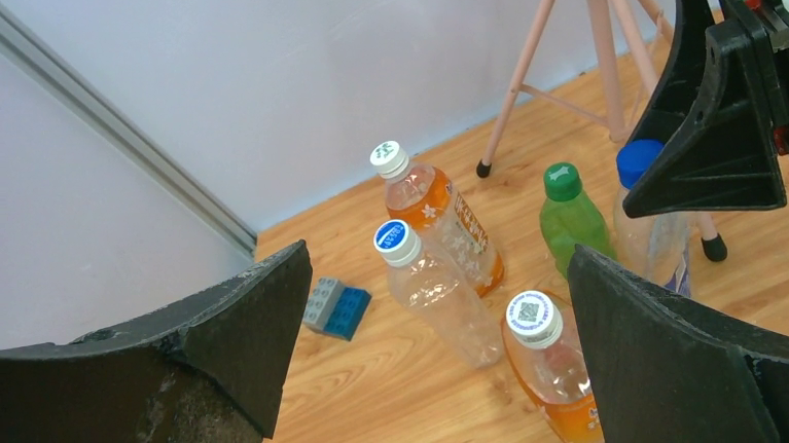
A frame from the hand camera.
Prompt: In the unaltered camera image, is the cap @ [534, 319] to the left or right of the gripper?
Response: Right.

Prompt: Sorting detections by x descending, would the cap @ [534, 319] come before or after an object sitting exactly at the image centre?
Response: Before.

Prompt: If x were measured leftward from the right edge, which of the green bottle @ [571, 217] and the image centre would have the higher x, the centre or the object?
Response: The centre.

Prompt: From the camera's view, if the gripper moved a little leftward, would the space between it and the green bottle @ [571, 217] get larger or smaller?
Response: Larger.

Prompt: Were the photo printed and hung upside down on a wall, which of the cap @ [534, 319] or the green bottle @ [571, 217] would be seen nearer the floor?
Response: The green bottle.

Prompt: If this photo were turned upside down, which would then appear higher in it: the green bottle @ [571, 217] or the cap @ [534, 319]?
Response: The cap.

